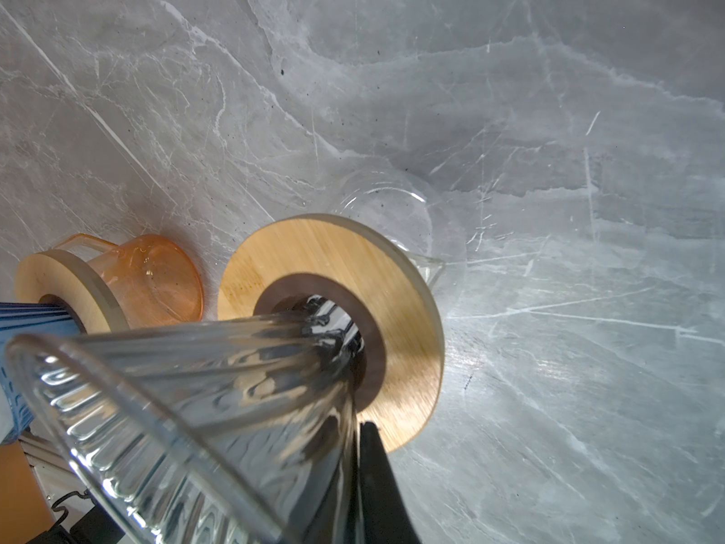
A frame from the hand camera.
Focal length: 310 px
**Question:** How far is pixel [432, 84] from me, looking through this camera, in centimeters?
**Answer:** 19.1 cm.

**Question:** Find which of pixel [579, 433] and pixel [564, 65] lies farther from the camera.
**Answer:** Pixel [579, 433].

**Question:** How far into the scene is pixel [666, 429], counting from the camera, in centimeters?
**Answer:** 20.5 cm.

